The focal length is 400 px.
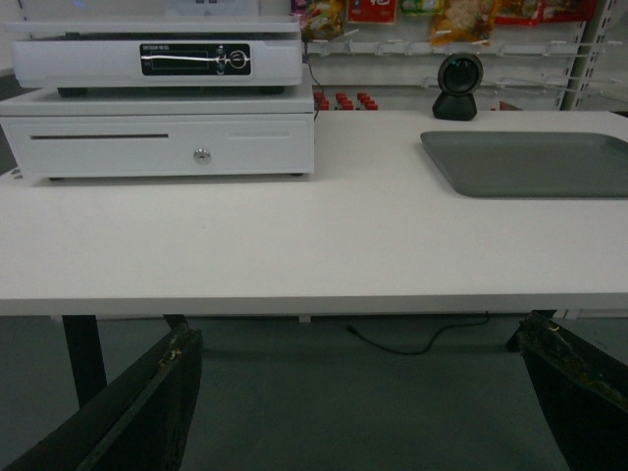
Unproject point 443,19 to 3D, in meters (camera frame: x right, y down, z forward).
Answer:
(0.370, -0.689, 1.208)

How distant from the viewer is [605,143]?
70.0 cm

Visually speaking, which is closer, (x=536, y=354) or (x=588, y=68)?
(x=536, y=354)

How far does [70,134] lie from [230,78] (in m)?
0.219

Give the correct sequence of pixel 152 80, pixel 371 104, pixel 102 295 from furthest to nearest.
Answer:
pixel 371 104, pixel 152 80, pixel 102 295

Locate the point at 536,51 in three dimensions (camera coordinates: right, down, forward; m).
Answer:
(0.695, -0.625, 1.278)

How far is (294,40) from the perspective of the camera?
1.575 feet

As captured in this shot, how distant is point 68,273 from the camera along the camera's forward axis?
0.369 m

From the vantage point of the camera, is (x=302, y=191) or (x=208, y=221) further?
(x=302, y=191)

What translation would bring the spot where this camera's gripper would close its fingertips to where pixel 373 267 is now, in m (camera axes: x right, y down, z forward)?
(0.040, 0.000, 0.280)

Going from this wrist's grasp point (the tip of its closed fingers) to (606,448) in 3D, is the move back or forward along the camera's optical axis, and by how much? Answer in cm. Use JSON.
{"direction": "back", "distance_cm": 2.5}

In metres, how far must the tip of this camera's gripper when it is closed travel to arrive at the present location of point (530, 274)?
0.329

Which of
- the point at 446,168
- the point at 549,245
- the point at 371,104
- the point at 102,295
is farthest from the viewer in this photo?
the point at 371,104

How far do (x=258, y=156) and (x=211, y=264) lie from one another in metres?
0.200

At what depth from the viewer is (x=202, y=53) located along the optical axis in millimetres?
471

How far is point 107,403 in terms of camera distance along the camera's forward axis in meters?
0.071

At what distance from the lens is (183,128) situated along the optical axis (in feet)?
1.660

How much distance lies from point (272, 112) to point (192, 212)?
0.160 m

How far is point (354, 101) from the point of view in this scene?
4.427 ft

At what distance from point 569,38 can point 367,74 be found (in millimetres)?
664

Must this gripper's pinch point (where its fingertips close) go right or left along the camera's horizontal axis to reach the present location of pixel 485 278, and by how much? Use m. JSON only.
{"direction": "right", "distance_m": 0.142}

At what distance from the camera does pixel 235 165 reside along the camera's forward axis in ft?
1.746

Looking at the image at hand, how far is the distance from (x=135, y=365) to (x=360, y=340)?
1268 millimetres

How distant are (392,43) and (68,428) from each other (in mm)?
1391

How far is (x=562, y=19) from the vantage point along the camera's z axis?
1.219m

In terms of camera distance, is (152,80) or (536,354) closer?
(536,354)

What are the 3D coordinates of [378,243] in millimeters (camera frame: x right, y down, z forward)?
(59, 0, 419)
